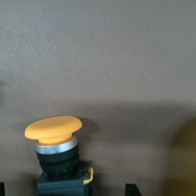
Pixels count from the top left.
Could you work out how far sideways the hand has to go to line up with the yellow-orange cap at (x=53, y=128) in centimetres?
0.7 centimetres to the left

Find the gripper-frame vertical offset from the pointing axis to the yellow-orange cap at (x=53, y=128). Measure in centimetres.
5.2 centimetres up

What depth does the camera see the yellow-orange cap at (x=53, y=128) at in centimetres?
13.5 centimetres

